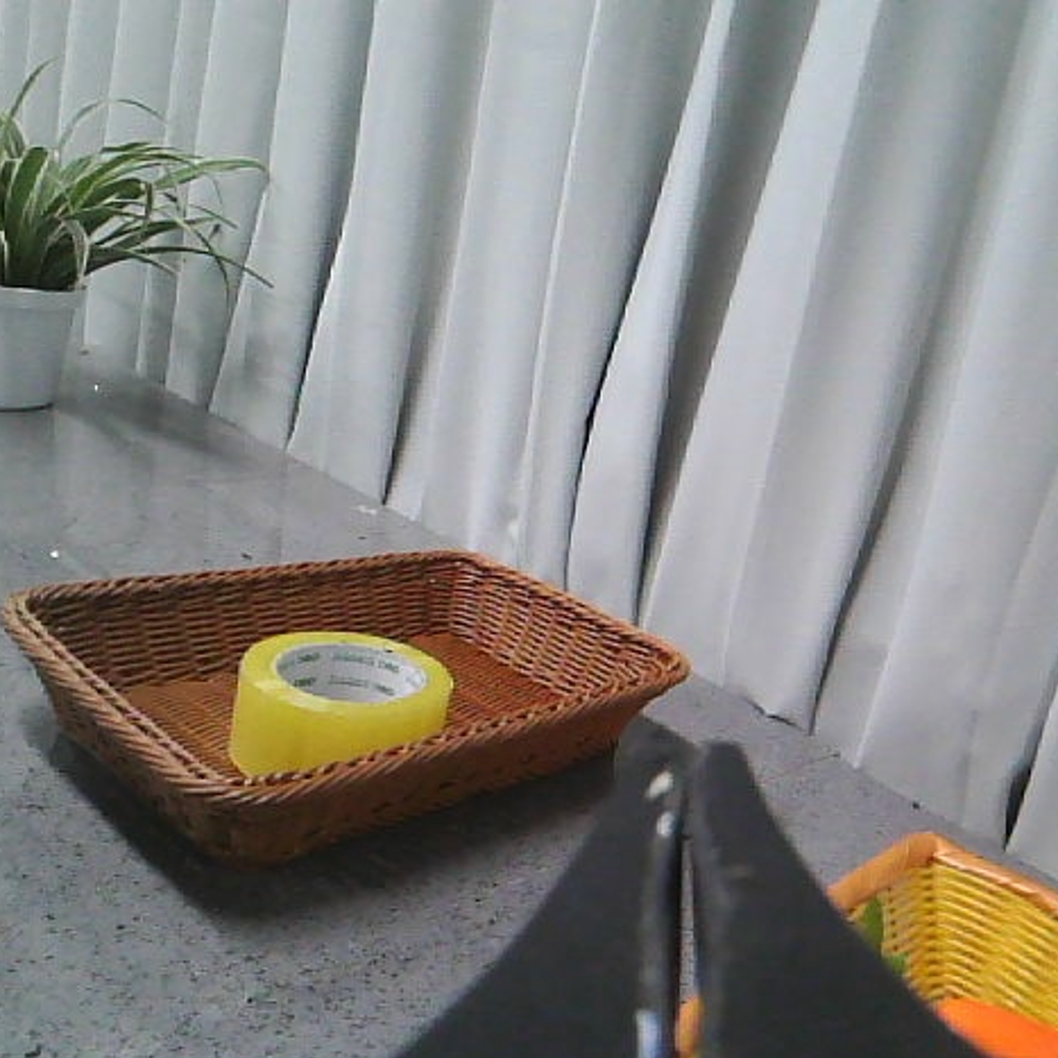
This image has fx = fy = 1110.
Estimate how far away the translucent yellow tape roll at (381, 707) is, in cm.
54.2
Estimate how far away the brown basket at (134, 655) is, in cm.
59.8
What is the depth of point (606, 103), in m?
0.88
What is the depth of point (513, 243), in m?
0.98
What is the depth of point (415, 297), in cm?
109.8
